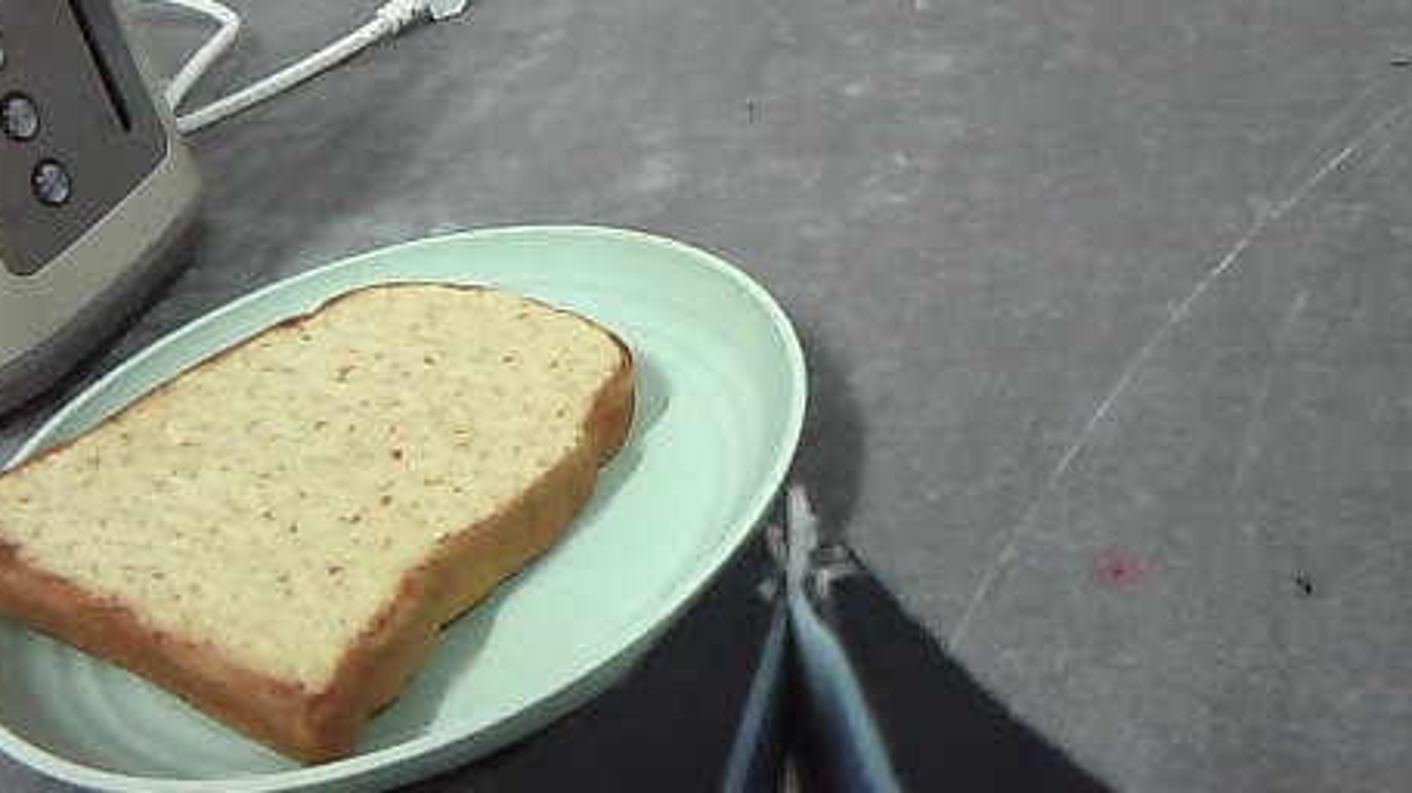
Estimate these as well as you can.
Any idea how wide the bread is? Approximately 135 millimetres.
